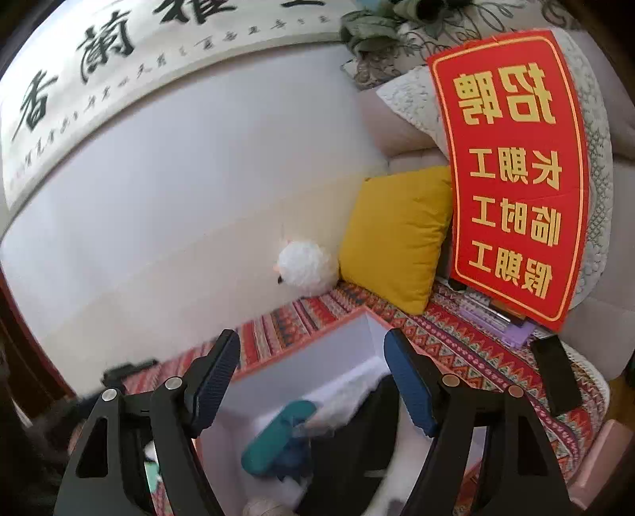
From where the picture was taken, the point at x=136, y=160 is about 56.1 cm away.
From where the picture was taken, the point at x=328, y=257 is about 72.9 cm away.
From where the picture was taken, the point at x=289, y=226 is about 75.1 cm away.
